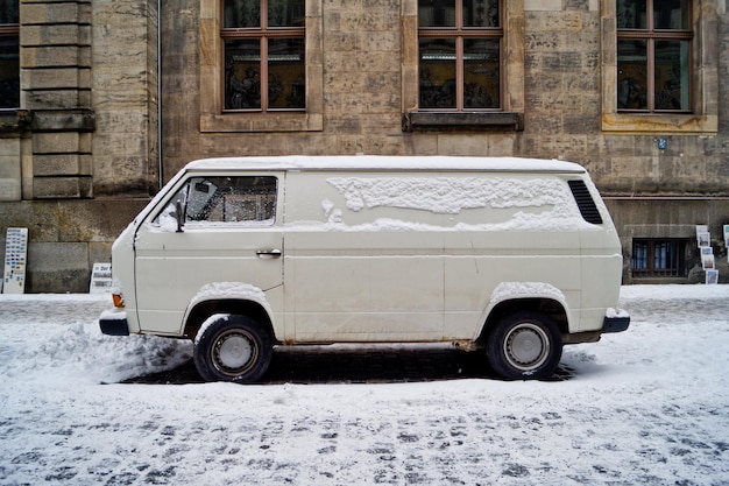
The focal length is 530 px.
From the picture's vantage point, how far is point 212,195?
530cm

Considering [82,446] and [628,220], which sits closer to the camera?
[82,446]

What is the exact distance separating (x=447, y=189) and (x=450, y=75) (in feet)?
24.5

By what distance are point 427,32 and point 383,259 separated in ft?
27.1

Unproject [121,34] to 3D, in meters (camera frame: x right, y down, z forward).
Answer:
(-5.15, -4.42, 11.30)

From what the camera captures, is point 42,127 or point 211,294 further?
point 42,127

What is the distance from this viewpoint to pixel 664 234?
11484 mm

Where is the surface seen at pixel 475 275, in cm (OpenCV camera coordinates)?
(109, 32, 524)

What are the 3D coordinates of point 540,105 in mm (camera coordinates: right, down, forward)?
(3822, -2977, 11547)

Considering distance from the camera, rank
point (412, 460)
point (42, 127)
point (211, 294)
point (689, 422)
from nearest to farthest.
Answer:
point (412, 460) < point (689, 422) < point (211, 294) < point (42, 127)

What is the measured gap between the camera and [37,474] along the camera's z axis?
10.7 ft

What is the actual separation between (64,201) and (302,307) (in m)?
8.65

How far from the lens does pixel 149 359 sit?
6.22 metres

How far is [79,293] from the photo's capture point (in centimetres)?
1132

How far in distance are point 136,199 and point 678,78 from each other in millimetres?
12382

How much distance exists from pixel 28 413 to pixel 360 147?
8.40 m

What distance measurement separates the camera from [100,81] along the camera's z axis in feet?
37.3

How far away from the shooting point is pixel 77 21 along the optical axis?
11250 mm

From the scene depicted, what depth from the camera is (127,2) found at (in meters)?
11.3

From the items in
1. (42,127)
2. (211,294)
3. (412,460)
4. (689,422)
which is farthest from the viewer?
(42,127)

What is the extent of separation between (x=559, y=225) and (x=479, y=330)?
51.8 inches

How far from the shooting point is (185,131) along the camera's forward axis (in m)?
11.7

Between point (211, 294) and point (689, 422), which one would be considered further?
point (211, 294)
